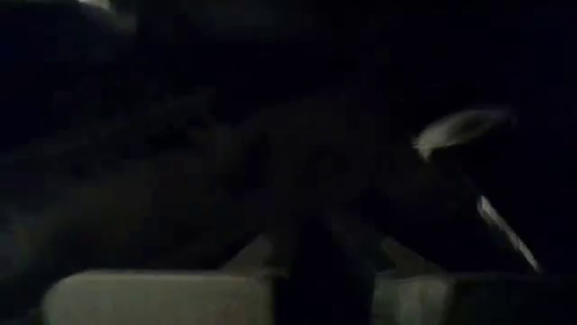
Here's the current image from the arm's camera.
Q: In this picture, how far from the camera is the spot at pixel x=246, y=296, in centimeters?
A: 3 cm
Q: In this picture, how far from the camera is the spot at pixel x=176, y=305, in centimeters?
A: 3 cm
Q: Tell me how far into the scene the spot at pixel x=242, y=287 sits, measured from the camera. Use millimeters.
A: 35 mm
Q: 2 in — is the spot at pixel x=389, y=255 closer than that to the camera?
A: no
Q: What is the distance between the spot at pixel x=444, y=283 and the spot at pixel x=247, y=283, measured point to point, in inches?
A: 1 in
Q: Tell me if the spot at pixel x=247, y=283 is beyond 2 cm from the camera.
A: yes
